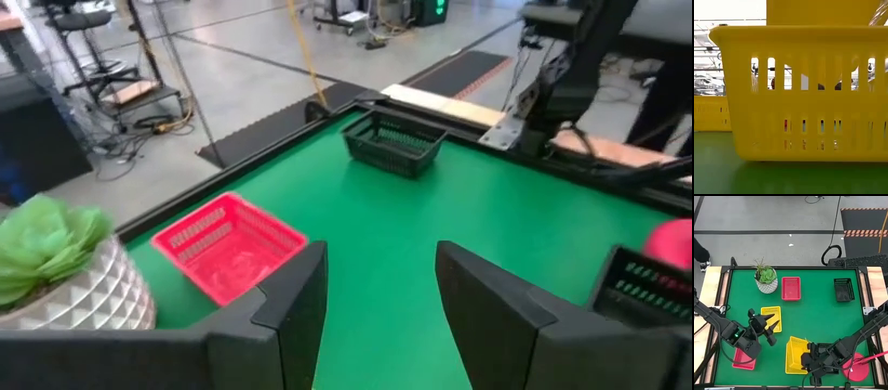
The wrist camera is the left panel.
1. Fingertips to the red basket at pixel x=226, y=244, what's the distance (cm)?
Around 40.1cm, I'd say.
